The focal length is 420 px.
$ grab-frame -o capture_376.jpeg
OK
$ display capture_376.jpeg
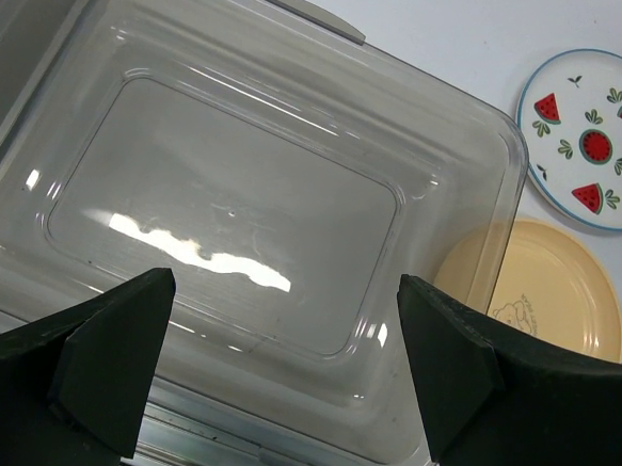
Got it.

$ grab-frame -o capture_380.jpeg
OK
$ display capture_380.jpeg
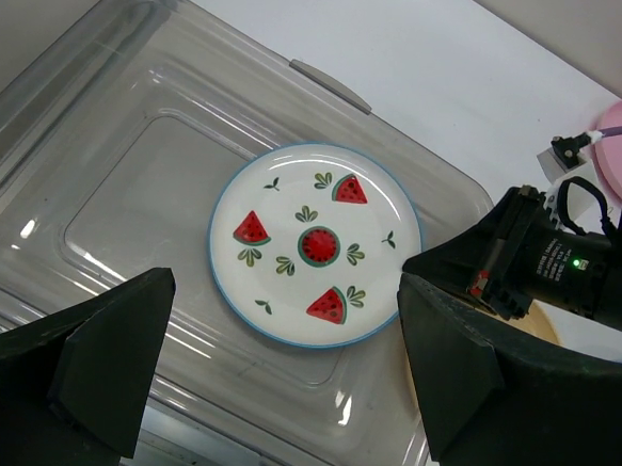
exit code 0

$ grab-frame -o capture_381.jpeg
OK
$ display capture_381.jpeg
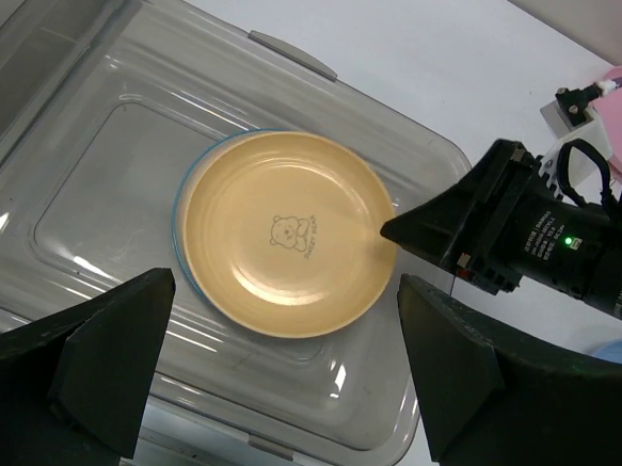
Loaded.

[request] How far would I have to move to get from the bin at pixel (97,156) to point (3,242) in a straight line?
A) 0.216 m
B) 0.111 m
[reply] B
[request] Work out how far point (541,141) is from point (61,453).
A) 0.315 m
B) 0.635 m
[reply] B
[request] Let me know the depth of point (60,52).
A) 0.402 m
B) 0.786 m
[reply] A
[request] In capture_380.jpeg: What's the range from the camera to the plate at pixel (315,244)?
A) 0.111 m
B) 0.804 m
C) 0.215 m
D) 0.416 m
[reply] D
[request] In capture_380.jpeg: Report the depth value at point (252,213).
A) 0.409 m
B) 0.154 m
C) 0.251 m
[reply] A
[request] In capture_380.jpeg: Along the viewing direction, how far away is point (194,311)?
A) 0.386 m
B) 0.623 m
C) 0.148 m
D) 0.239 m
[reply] A
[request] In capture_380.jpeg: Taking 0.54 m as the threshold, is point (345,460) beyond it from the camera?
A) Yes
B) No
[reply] B
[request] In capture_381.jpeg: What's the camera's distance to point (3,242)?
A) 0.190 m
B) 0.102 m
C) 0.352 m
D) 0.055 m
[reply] C
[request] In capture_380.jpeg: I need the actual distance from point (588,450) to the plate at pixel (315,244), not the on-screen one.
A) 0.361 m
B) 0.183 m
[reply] A
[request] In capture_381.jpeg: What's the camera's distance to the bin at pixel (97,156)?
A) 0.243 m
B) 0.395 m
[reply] B
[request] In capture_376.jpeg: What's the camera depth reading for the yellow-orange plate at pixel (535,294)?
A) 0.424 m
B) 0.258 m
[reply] A
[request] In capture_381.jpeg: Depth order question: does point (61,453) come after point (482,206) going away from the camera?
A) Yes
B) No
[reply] B
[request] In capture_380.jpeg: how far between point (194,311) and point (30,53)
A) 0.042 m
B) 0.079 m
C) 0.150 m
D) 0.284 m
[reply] D
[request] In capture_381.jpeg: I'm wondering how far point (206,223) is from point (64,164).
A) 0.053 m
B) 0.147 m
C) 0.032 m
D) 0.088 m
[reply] B
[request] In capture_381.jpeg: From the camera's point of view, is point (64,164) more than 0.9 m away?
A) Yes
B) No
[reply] B
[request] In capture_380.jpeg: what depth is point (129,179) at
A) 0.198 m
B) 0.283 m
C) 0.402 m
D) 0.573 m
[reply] C
